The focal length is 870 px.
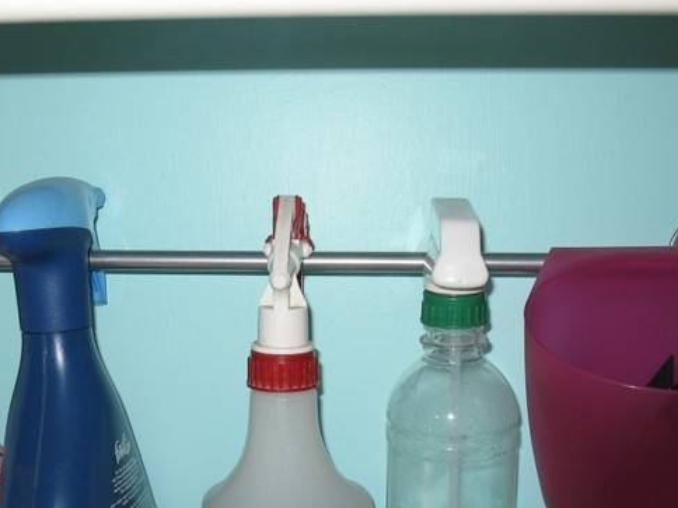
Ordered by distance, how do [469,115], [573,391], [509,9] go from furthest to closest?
[469,115]
[573,391]
[509,9]

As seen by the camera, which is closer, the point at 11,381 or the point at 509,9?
the point at 509,9

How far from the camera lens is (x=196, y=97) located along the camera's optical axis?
60cm

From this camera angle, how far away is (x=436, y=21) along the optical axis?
1.96 ft

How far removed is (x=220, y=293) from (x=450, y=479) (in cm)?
21

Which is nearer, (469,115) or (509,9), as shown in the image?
(509,9)

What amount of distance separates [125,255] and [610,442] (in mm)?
319

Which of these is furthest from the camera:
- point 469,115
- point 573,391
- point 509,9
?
point 469,115

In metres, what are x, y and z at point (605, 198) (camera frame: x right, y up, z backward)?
(0.18, 0.04, -0.61)

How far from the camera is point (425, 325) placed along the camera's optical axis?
21.6 inches

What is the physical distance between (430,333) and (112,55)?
0.29 metres

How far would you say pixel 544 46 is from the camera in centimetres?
60

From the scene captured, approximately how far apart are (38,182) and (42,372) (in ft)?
0.40

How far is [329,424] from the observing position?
24.9 inches

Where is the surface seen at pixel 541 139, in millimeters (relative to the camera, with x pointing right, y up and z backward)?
(137, 78, -609)

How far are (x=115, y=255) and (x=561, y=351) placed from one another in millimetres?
298

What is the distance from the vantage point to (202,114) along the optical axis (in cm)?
61

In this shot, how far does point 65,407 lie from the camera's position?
526 mm

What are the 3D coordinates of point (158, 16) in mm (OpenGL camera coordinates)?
(-73, 97, -349)

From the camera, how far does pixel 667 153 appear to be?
0.61 m

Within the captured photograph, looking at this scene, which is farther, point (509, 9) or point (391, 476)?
point (391, 476)

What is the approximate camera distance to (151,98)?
0.60m

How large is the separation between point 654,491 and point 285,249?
0.26 meters
